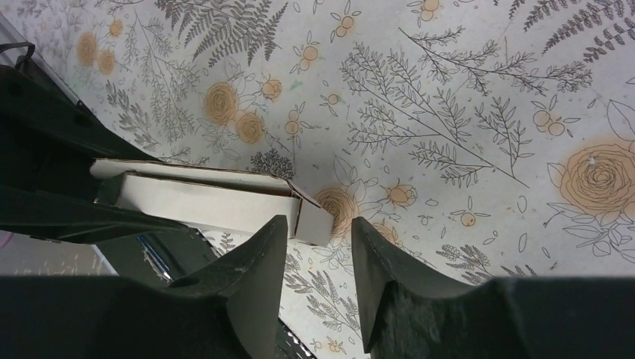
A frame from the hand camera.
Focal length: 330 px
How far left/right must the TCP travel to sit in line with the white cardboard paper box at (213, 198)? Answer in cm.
Left 6.4 cm.
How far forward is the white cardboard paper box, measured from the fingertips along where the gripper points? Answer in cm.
3.6 cm.
